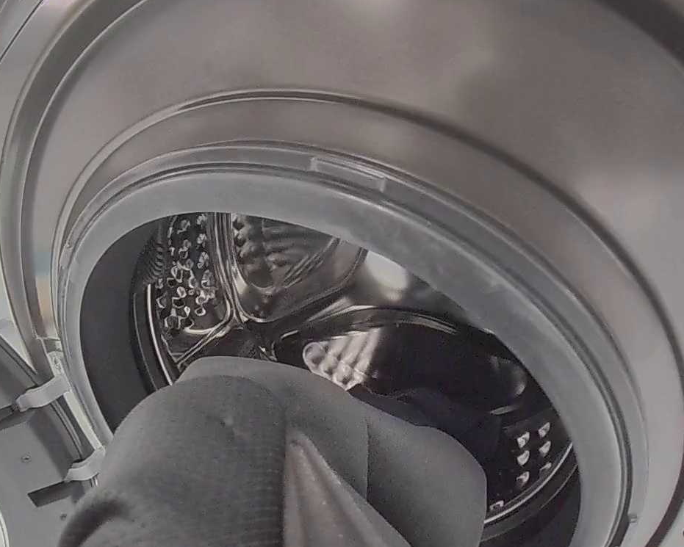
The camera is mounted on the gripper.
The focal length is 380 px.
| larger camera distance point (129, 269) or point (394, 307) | point (394, 307) |
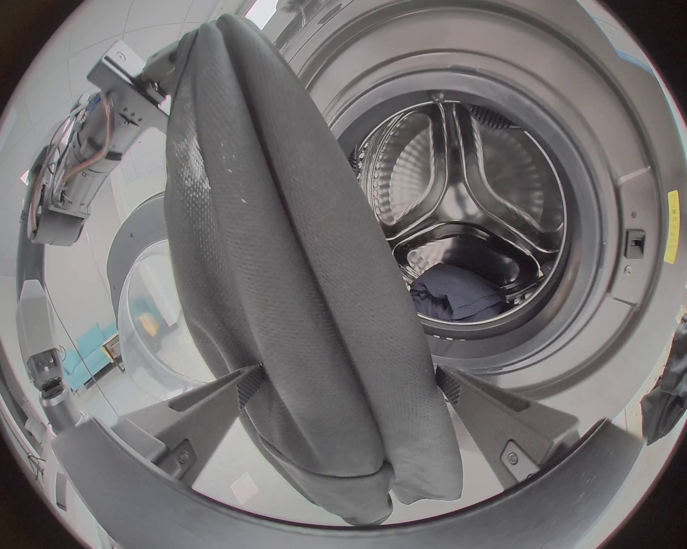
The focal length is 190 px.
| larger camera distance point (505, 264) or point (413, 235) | point (413, 235) |
